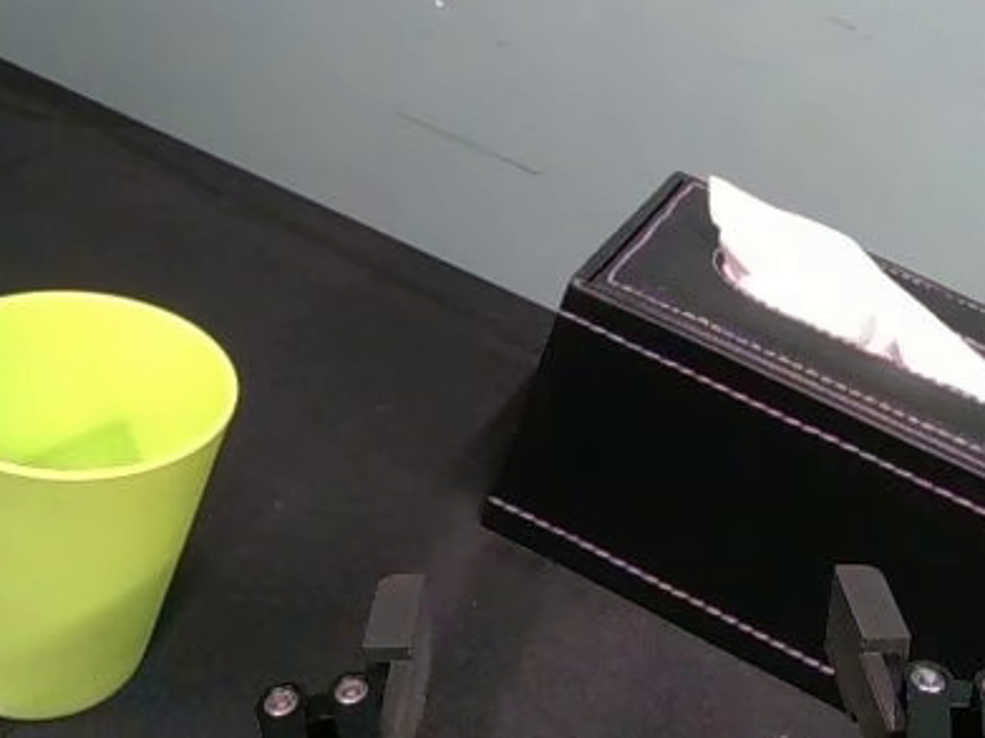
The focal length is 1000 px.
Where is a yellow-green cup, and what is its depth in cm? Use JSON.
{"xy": [66, 411], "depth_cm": 23.5}
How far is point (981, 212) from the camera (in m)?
0.625
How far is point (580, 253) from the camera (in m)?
0.726
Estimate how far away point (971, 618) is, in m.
0.276
